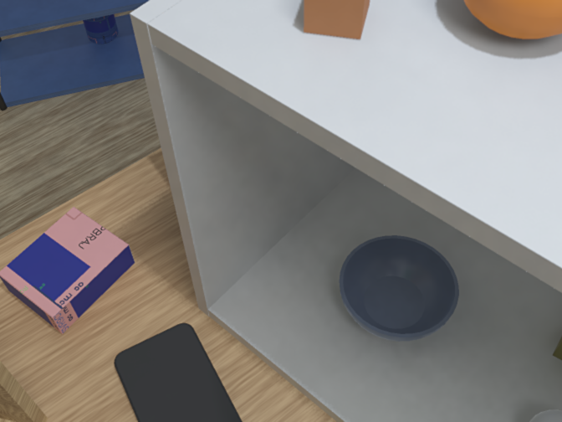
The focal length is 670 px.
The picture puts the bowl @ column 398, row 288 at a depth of 57.8 cm.
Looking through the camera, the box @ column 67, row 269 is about 57.7 cm away.
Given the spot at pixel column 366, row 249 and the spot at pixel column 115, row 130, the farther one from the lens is the spot at pixel column 115, row 130.
